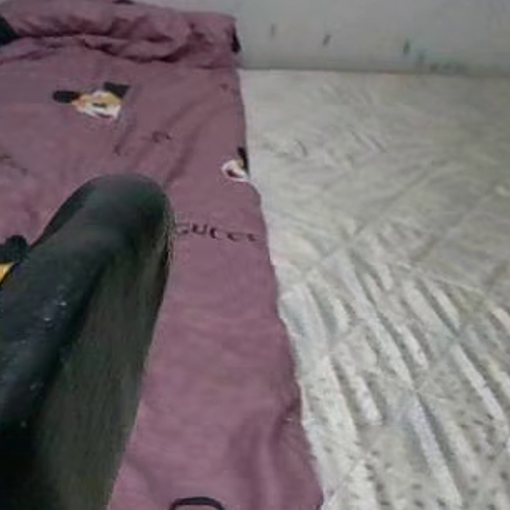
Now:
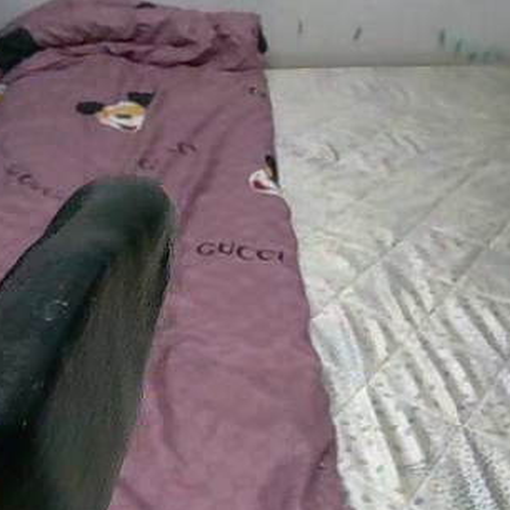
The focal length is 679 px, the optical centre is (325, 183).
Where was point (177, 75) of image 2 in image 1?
[152, 70]
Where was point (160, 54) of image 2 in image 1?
[136, 48]
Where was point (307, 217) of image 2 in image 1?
[276, 205]
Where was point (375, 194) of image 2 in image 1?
[340, 186]
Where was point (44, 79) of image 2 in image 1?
[20, 67]
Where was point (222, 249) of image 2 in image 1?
[195, 229]
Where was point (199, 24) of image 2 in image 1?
[175, 22]
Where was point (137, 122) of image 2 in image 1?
[113, 111]
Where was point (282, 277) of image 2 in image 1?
[252, 257]
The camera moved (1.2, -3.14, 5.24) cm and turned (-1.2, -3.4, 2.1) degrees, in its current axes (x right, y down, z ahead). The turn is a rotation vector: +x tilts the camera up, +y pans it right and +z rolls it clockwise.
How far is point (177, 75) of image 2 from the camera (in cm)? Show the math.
In image 1: (152, 70)
Lens distortion: small
Without the rotation = (152, 70) rotated by (1.2, 3.4, -2.1) degrees = (190, 63)
Shift in x = 190 - 177 = 13 px
Pixels from centre = 190 - 325 = -135 px
Depth = (focal length × move right - pixels from centre × move ahead) / shift = (679 × 1.2 - (-135) × 5.24) / 13 = (814.8 - (-707.4)) / 13 = 1522.2 / 13 = 117.1 cm
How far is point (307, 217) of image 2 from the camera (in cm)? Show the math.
In image 1: (276, 205)
Lens distortion: small
Without the rotation = (276, 205) rotated by (1.2, 3.4, -2.1) degrees = (317, 192)
Shift in y = 192 - 217 = -25 px
Pixels from centre = 192 - 183 = 9 px
Depth = (focal length × move down - pixels from centre × move ahead) / shift = (679 × (-3.14) - 9 × 5.24) / (-25) = (-2132.06 - 47.16) / (-25) = -2179.22 / (-25) = 87.2 cm
